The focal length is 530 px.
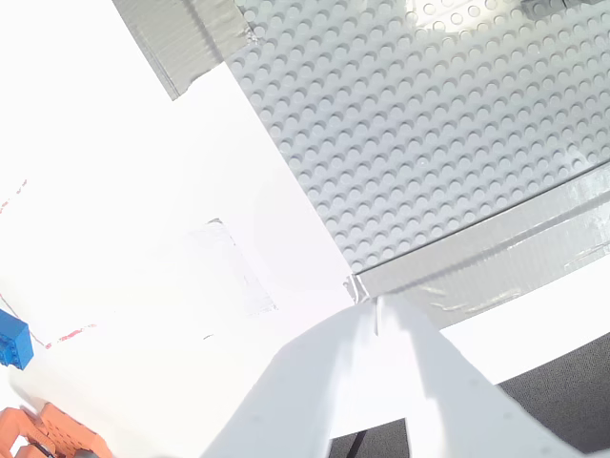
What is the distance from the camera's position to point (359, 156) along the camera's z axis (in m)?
0.220

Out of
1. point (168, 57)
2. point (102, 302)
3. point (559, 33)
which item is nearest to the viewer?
point (559, 33)

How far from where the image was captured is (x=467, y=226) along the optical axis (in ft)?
0.753

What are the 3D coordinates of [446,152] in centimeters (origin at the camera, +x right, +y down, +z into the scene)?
(4.7, -2.4, 21.5)

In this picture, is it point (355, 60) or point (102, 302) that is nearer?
point (355, 60)

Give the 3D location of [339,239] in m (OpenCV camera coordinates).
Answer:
(0.002, 0.013, 0.238)

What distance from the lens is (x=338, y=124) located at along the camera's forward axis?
0.215 metres

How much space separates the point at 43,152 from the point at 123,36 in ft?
0.268

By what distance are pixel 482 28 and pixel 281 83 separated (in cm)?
8.6

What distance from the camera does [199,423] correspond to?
308 millimetres

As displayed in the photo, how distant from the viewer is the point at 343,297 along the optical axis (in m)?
0.252

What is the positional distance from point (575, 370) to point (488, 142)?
1435 millimetres

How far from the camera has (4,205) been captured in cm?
25.3

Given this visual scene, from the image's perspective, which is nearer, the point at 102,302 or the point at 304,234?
the point at 304,234

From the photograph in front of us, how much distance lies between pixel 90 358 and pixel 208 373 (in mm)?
88

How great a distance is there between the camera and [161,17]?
0.201 meters

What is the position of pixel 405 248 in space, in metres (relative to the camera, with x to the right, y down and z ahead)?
(0.032, 0.018, 0.237)

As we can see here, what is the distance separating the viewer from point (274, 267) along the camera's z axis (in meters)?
0.249

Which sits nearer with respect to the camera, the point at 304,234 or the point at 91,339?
the point at 304,234

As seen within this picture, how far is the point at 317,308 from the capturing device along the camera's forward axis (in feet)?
0.842

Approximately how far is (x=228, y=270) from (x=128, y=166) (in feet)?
0.235

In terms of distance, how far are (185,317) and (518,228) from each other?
17.8 cm

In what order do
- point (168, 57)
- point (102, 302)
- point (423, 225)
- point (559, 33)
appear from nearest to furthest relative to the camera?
1. point (559, 33)
2. point (168, 57)
3. point (423, 225)
4. point (102, 302)
